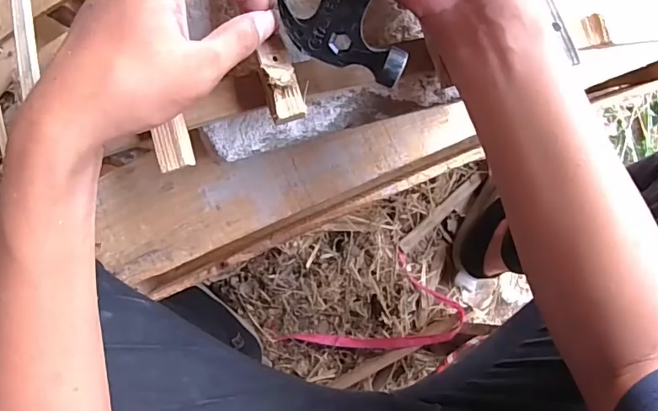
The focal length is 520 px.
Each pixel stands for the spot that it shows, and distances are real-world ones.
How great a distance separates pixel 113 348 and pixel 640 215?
341 millimetres

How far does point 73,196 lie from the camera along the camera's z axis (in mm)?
213

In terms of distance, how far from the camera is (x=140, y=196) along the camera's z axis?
38.6cm

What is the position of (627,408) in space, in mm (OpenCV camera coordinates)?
(176, 111, 247)

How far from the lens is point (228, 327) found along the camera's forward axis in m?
0.631

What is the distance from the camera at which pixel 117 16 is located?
0.198 meters

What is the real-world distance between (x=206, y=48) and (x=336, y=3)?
0.237 feet

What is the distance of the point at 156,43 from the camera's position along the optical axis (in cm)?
20.7

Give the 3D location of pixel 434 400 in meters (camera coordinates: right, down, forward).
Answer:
(0.089, 0.160, 0.404)

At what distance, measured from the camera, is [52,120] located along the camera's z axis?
0.193 metres

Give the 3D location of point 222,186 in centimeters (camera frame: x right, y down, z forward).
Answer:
(-8.1, -1.5, 39.0)

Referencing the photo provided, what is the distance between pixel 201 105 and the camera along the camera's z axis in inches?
11.24

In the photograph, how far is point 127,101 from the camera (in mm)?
204

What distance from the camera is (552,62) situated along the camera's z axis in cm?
24.4
